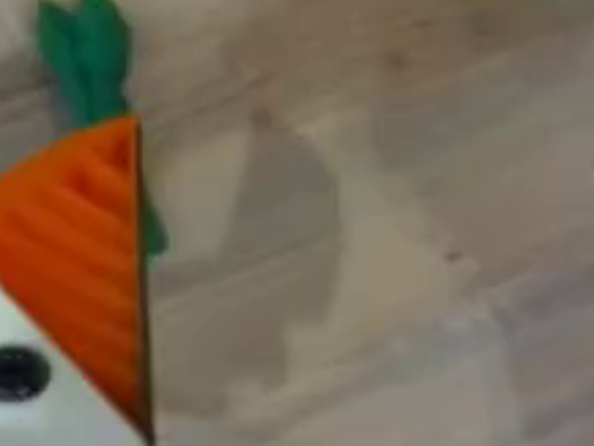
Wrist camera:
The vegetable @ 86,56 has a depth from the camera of 14.4 in.
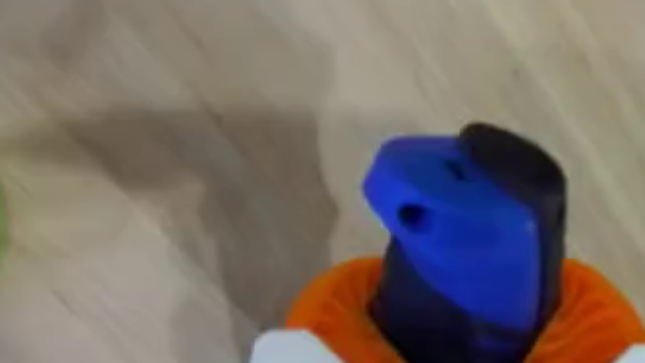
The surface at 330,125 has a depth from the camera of 13.1 in.
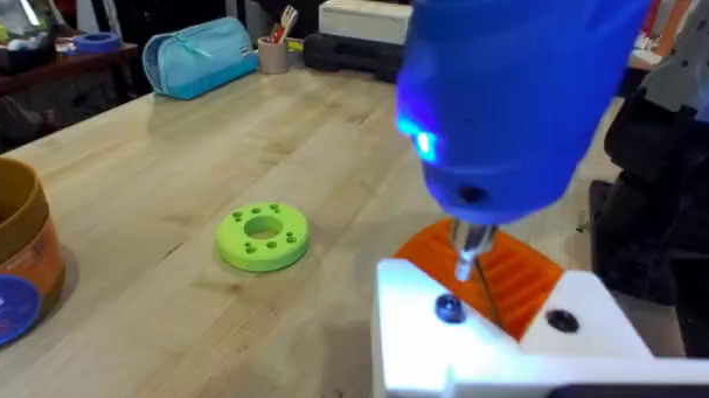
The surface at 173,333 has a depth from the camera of 13.2 in.
